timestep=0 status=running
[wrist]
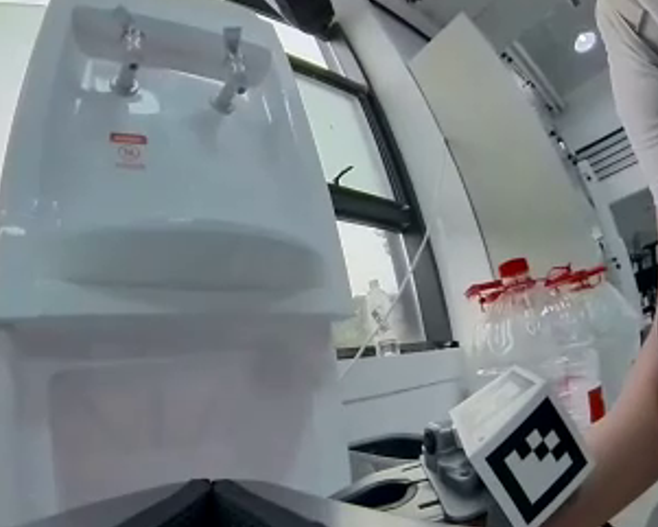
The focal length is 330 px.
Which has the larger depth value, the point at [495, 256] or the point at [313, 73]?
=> point at [313, 73]
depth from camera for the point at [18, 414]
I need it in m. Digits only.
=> 0.13
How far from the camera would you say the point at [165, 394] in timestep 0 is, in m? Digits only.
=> 0.21
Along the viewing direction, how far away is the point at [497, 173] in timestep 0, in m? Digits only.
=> 1.47
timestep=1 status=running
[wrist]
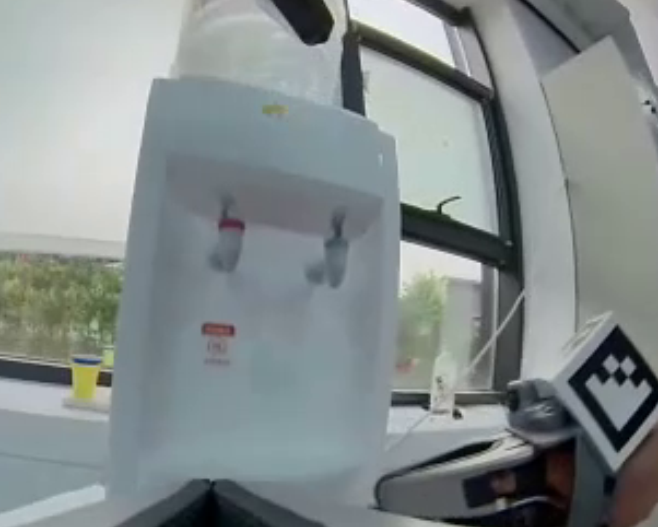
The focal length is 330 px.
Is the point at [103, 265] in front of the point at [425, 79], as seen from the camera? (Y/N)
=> Y
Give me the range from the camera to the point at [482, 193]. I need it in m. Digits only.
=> 1.59
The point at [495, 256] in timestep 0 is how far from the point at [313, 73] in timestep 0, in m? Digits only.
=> 1.24
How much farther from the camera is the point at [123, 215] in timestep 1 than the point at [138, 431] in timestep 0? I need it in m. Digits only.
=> 0.66
